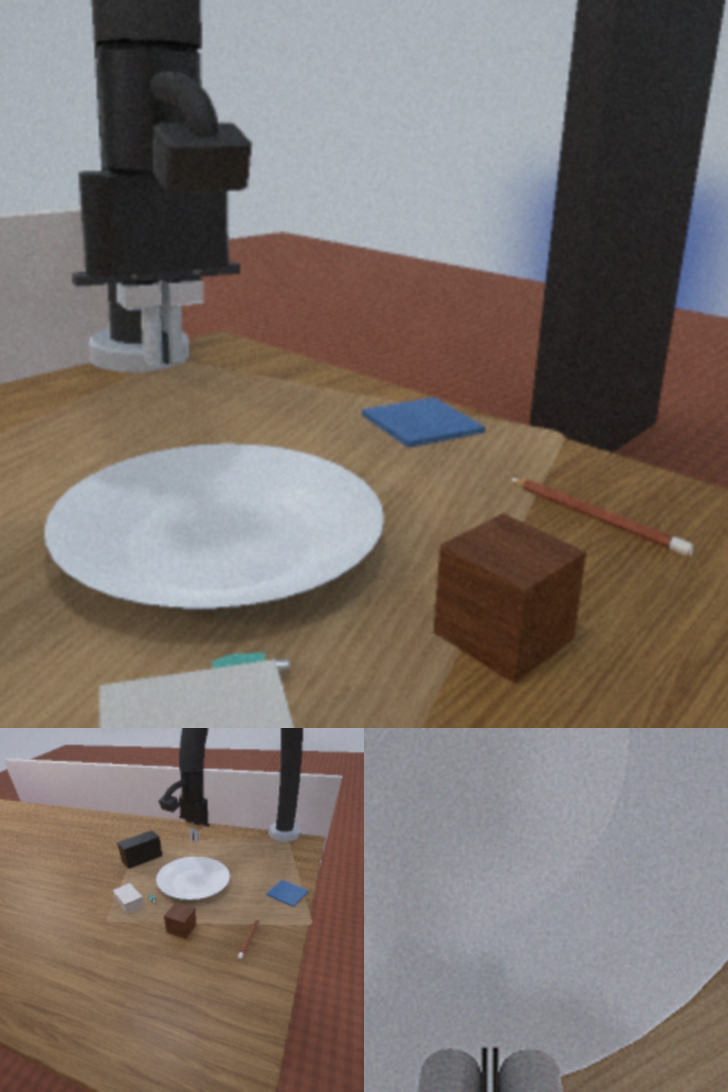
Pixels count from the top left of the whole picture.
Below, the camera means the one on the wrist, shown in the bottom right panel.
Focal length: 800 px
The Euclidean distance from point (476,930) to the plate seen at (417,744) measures 5.2 centimetres.
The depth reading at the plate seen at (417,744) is 19.5 centimetres.
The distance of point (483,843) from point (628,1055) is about 7.7 centimetres.
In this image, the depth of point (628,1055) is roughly 23.4 centimetres.
